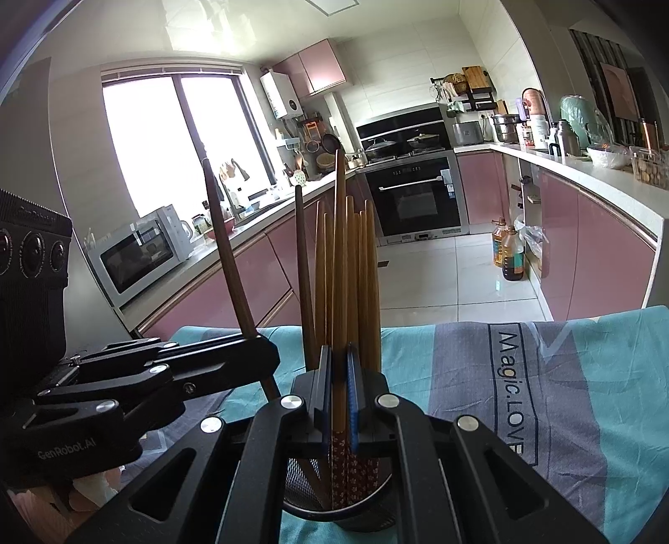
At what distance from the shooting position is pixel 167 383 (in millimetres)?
74

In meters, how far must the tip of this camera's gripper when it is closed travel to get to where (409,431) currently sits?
0.07

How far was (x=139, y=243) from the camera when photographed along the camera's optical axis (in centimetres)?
73.1

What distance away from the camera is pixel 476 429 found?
0.06 meters

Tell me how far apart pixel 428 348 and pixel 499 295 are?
1.37 m

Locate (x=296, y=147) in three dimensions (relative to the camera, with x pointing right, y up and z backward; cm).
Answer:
(-39.1, 138.4, -220.5)

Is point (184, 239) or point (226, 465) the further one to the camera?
point (184, 239)

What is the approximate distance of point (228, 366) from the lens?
9.4 centimetres

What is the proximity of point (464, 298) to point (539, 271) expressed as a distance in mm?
497

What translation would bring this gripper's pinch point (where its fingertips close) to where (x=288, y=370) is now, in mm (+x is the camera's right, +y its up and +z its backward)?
(-63, -67, -186)

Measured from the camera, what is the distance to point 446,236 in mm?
2165

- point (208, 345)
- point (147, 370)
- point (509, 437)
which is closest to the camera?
point (147, 370)

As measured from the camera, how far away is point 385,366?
0.27 meters

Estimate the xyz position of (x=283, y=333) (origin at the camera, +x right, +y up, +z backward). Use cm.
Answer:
(-7.8, -6.5, -37.2)

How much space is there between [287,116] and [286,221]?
5.134ft

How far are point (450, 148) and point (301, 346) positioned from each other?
2.28 meters

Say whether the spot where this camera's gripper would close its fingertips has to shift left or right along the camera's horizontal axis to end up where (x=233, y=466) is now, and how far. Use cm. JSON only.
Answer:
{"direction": "left", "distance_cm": 3.4}

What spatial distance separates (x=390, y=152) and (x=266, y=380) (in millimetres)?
2449

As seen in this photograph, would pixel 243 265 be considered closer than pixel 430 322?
Yes

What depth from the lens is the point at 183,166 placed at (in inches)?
54.11

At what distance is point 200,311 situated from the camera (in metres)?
0.79

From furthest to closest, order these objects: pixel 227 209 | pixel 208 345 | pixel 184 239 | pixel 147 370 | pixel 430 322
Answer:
pixel 227 209 → pixel 430 322 → pixel 184 239 → pixel 208 345 → pixel 147 370

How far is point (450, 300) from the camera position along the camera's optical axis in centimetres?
145.0

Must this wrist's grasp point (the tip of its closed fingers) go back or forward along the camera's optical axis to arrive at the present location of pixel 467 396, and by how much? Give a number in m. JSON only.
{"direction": "forward", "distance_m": 0.066}

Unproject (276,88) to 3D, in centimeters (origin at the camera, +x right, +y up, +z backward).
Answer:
(-56.5, 190.1, -182.6)

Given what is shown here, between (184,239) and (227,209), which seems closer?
(184,239)

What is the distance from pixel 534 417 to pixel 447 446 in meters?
0.17
